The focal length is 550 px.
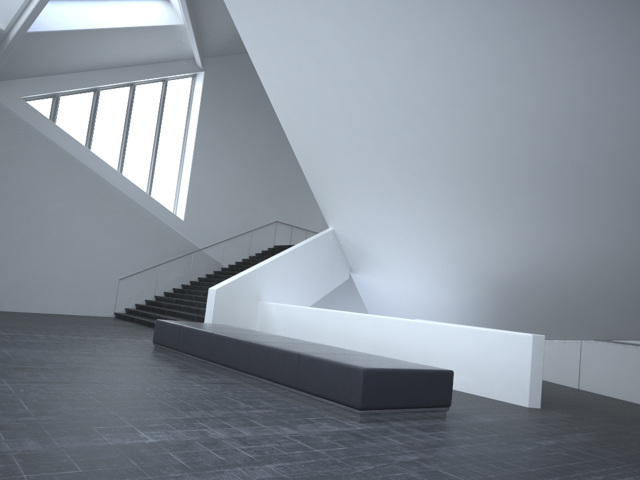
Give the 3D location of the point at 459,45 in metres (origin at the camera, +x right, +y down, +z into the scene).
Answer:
(2.22, -3.10, 8.83)

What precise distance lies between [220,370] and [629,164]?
668cm

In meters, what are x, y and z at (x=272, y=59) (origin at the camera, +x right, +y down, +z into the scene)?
(-1.15, -4.41, 13.54)

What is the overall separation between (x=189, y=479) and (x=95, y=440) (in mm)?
1038

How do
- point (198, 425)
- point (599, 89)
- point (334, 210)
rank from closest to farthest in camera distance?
point (198, 425)
point (599, 89)
point (334, 210)

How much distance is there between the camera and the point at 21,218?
16.0m

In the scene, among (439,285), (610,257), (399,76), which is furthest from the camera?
(439,285)

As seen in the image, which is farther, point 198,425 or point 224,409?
point 224,409

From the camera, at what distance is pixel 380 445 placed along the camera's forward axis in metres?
4.90

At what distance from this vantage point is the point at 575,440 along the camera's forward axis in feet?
20.2

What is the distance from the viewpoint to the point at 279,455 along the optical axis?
4231 millimetres

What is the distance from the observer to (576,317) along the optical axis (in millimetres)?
11647

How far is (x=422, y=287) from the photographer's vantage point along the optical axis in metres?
16.4

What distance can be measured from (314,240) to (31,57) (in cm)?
952

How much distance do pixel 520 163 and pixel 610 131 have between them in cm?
193

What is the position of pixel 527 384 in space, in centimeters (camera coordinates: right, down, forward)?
(313, 217, 836)

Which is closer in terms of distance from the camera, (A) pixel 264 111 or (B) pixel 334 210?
(B) pixel 334 210

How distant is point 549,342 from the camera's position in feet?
43.0

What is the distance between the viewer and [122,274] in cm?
1867

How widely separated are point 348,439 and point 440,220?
864cm

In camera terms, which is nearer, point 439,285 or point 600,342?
point 600,342

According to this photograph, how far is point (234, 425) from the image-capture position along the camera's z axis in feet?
16.5

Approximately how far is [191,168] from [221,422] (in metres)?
16.9
